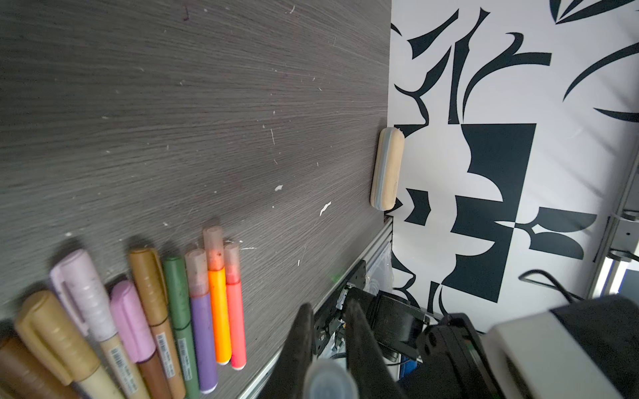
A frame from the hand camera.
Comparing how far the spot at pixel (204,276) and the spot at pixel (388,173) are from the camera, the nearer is the spot at pixel (204,276).
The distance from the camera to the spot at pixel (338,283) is 44 centimeters.
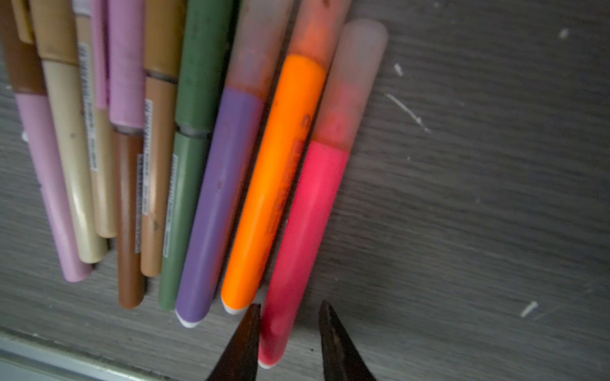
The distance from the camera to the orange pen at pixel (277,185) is 8 centimeters.
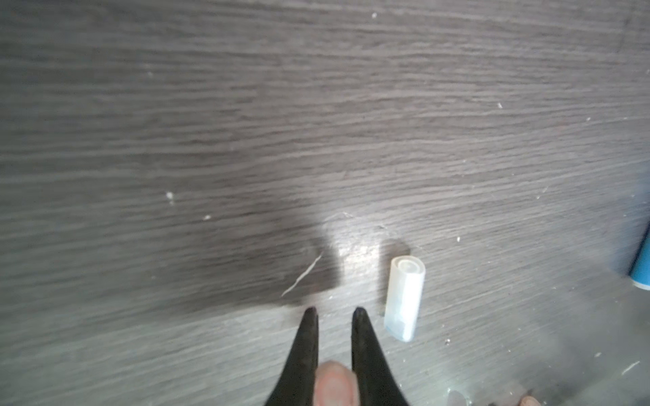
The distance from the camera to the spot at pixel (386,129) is 9 centimeters.
